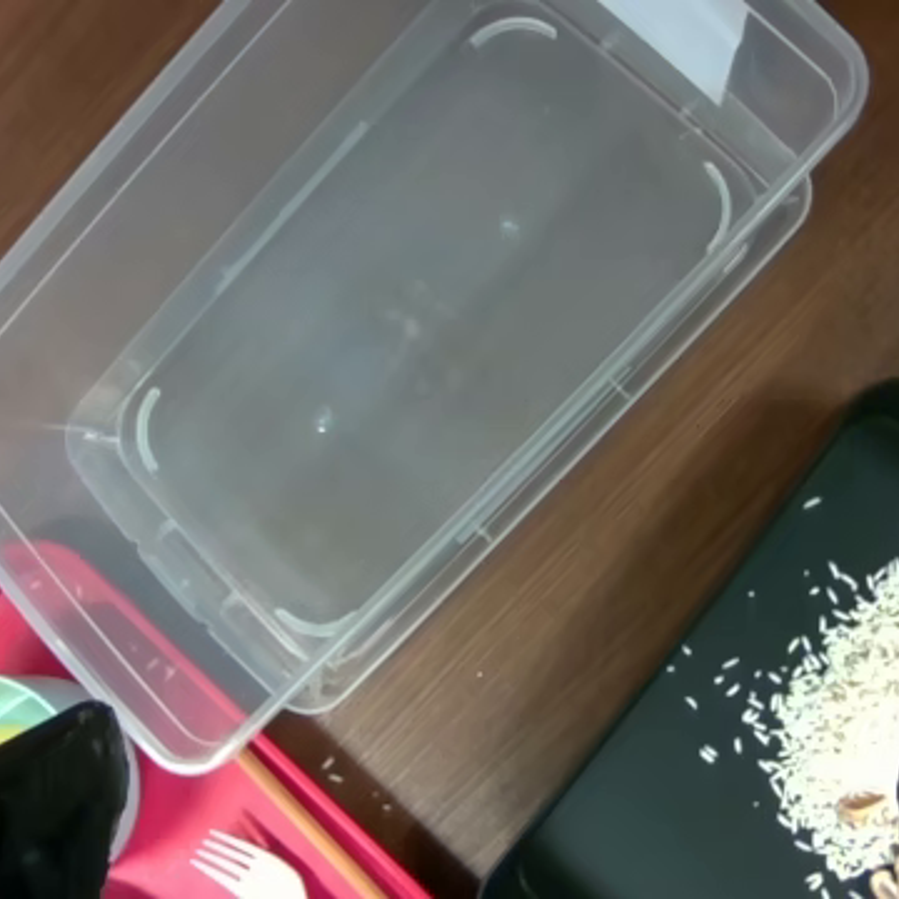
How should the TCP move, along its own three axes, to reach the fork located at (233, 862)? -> Go 4.9 in left, 9.7 in down and 7.0 in forward.
